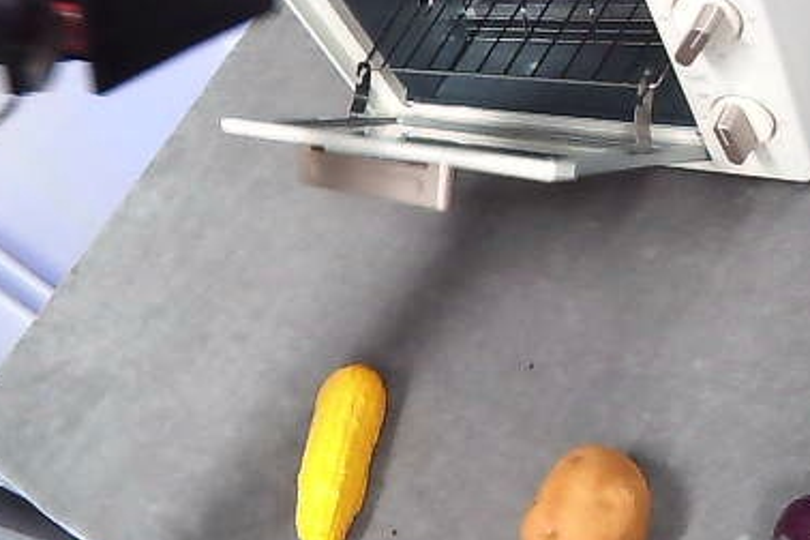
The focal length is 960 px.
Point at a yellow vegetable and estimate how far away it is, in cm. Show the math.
Pixel: (350, 399)
Opposite edges: (305, 452), (370, 468)
Apparent size = √((370 - 305)² + (468 - 452)²) = 67 px
Real size ≈ 4.4 cm
Distance from the camera = focal length · real size / apparent size = 960 · 4.4 / 67 = 63.0 cm
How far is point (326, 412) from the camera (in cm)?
64.5
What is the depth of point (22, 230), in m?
1.564
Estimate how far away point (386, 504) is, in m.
0.630
